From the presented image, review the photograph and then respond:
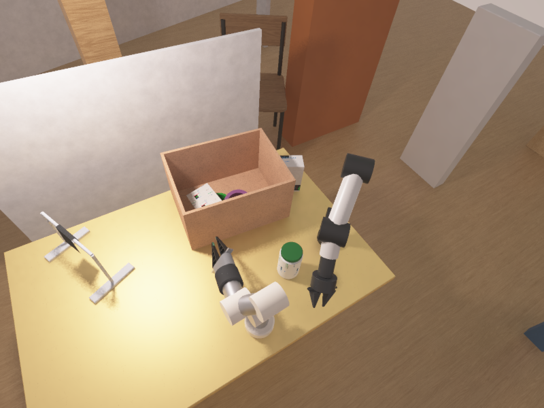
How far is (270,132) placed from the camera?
2.656m

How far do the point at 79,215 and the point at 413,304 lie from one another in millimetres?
1800

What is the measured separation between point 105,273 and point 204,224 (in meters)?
0.341

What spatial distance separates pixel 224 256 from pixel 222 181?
1.583 feet

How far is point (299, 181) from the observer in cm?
135.3

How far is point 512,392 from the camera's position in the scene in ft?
5.252

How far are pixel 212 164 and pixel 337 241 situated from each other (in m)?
0.673

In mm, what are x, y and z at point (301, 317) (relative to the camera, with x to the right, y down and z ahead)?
(97, 372, 1079)

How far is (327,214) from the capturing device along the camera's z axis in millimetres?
1133

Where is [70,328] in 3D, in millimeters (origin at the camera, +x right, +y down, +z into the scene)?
(-621, 382, 1012)

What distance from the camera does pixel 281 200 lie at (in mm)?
1210

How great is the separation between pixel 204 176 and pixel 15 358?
1.273 meters

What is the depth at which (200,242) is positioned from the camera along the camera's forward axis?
1.187 m

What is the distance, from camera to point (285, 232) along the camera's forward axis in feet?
4.183

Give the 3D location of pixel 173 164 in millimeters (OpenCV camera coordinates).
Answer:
(-372, -148, 1244)

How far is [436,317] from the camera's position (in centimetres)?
180.8

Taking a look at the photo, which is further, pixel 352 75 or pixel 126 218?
pixel 352 75

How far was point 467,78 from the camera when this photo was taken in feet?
6.190

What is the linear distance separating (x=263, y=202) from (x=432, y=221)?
1526mm

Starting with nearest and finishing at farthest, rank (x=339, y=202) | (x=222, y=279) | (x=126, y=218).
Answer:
(x=339, y=202)
(x=222, y=279)
(x=126, y=218)

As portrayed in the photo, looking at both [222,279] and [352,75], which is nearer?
[222,279]

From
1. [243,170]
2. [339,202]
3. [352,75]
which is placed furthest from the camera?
[352,75]

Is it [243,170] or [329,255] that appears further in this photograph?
[243,170]
